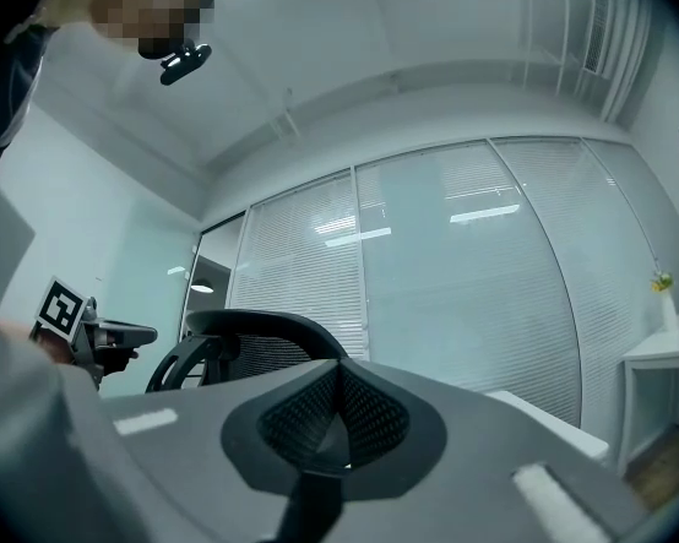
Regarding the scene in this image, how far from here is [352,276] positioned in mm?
1060

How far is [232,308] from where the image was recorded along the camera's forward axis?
1369 mm

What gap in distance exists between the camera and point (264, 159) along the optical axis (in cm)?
201.3

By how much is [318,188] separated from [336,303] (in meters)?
0.982

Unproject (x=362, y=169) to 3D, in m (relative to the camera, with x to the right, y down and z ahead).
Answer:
(0.176, -0.796, 1.336)

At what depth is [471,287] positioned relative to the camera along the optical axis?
0.790 m

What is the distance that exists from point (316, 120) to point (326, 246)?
1832mm

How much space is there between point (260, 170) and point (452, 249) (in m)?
2.136

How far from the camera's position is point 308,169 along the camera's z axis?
1581mm

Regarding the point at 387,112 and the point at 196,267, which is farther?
the point at 196,267

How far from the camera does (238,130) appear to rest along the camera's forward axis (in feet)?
5.992

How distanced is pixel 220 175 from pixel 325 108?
74.49 inches

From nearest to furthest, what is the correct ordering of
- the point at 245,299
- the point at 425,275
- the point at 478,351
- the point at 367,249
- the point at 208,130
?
1. the point at 478,351
2. the point at 425,275
3. the point at 367,249
4. the point at 245,299
5. the point at 208,130

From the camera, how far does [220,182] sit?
7.725 feet

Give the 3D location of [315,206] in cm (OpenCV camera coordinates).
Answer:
(-18.6, -50.6, 138.9)

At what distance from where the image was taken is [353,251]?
1113 millimetres

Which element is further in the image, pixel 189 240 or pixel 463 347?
pixel 189 240

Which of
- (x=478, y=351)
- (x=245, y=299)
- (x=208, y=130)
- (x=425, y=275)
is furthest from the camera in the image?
(x=208, y=130)

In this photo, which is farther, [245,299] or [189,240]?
[189,240]

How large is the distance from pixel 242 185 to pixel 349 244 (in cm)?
173.9

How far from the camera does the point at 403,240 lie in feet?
3.324

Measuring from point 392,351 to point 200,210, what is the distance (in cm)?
286.8

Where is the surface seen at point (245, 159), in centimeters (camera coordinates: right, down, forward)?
(-133.5, -158.8, 224.6)
